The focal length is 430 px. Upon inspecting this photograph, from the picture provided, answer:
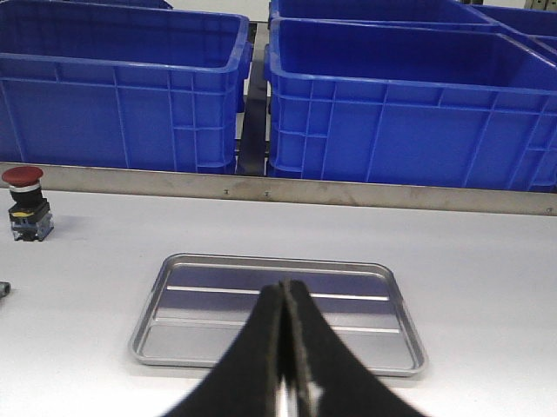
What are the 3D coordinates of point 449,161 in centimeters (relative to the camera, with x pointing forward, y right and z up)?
(58.3, 23.5, 5.1)

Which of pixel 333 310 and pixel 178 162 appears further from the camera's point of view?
pixel 178 162

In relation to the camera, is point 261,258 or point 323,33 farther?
point 323,33

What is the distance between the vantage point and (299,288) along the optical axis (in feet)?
0.351

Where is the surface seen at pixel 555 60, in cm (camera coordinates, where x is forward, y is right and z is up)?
(66.0, 42.8, 21.2)

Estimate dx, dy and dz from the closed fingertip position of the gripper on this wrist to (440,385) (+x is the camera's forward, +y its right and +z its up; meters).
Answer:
(0.217, 0.124, -0.112)

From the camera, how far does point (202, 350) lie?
34.6 cm

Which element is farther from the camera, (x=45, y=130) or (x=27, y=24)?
(x=27, y=24)

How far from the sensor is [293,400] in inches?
3.51

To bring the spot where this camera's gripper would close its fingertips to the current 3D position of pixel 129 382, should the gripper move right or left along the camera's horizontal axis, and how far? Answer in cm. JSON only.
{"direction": "left", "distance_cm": 11.1}

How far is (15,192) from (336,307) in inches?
13.68

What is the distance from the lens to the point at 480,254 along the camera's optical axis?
0.509 meters

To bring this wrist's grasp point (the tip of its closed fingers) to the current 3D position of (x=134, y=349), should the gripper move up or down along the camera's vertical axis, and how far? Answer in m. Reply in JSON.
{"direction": "down", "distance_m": 0.087}

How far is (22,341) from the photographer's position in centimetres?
34.6

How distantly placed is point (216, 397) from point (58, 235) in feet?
1.583

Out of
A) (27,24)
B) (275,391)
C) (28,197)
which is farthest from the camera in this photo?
(27,24)

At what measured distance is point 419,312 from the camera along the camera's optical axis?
41.0 cm

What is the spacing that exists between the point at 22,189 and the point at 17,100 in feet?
0.505

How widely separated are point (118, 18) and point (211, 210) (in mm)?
434

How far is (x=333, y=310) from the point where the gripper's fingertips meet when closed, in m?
0.297

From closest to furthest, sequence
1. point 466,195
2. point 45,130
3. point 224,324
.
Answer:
point 224,324 < point 45,130 < point 466,195

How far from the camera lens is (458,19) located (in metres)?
0.968

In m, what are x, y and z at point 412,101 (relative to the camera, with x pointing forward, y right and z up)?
(0.530, 0.168, 0.120)

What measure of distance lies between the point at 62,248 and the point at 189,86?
0.772ft

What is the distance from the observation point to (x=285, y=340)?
0.091m

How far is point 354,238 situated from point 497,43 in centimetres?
50.8

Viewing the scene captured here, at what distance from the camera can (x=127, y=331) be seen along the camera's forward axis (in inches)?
14.33
